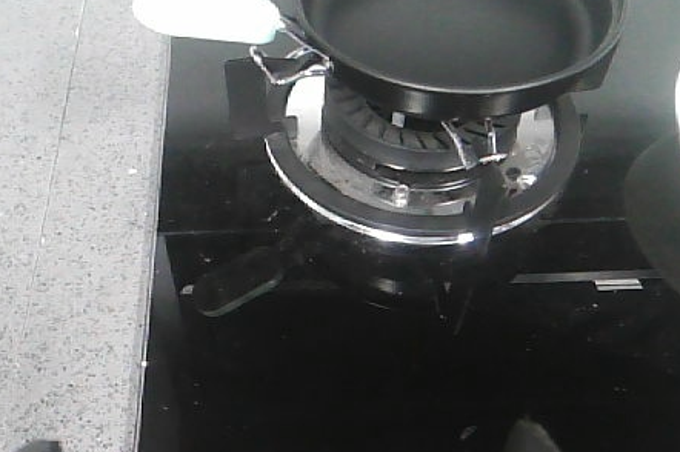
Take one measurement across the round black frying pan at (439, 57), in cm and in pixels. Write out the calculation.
Real size ≈ 12.7 cm
Edge pixels: (331, 57), (610, 57)
Apparent size = 610 - 331 = 279 px
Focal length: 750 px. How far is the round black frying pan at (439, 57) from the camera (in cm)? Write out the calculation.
Depth = focal length × real size / apparent size = 750 × 12.7 / 279 = 34.1 cm
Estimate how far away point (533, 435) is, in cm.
10.9
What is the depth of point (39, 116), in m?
0.452
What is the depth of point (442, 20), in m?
0.384
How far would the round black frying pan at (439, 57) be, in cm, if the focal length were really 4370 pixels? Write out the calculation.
Depth = focal length × real size / apparent size = 4370 × 12.7 / 279 = 198.9 cm
